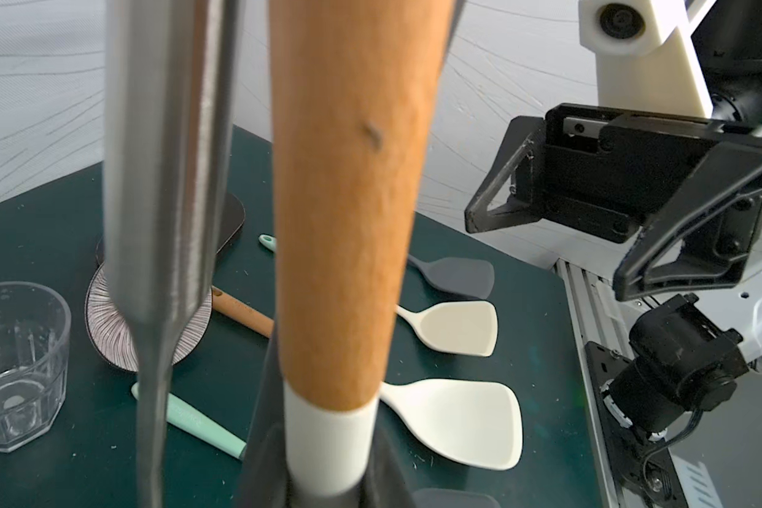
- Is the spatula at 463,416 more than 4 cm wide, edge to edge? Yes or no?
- Yes.
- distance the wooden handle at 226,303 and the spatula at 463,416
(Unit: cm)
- 26.1 cm.
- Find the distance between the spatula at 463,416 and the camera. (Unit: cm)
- 39.7 cm.
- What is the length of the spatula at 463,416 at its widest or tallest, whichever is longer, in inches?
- 4.2 in.
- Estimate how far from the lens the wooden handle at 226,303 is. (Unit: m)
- 0.444 m.
